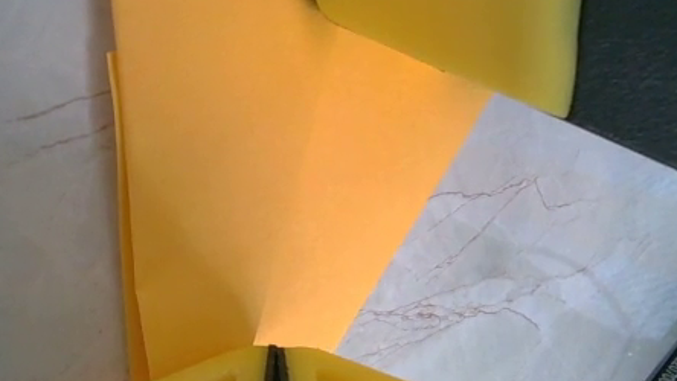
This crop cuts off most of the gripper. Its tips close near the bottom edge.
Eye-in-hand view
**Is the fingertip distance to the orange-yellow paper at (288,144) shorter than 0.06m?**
Yes.

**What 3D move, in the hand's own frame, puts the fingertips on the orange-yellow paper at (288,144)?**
Right 0.002m, up 0.031m, forward 0.019m.

